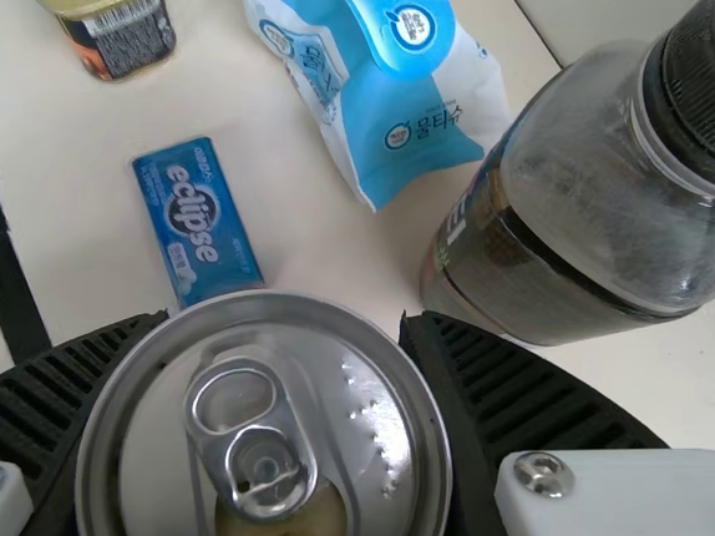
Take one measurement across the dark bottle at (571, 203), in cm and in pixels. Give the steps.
Physical size ≈ 8.2 cm
Endpoints: (571, 65), (571, 342)
Apparent size = 342 - 65 = 277 px
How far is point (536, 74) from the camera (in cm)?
26.8
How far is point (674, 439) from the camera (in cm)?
23.1
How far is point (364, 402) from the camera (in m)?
0.08
